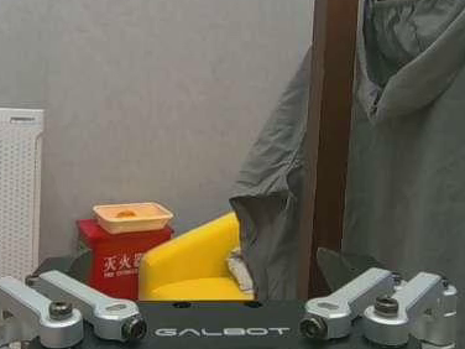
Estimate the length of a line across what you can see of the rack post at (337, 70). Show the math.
Real span ≈ 4.5 cm
Edge pixels: (312, 69), (353, 71)
Span in the image = sqrt((353 - 312)^2 + (71 - 69)^2) = 41 px
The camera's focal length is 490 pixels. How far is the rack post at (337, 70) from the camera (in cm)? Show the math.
Depth = focal length * real span / span in the image = 490 * 4.5 / 41 = 53.8 cm
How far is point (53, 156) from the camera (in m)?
1.930
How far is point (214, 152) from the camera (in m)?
2.269
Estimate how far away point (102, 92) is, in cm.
199.1
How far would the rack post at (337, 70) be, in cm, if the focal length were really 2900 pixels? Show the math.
Depth = focal length * real span / span in the image = 2900 * 4.5 / 41 = 318.3 cm
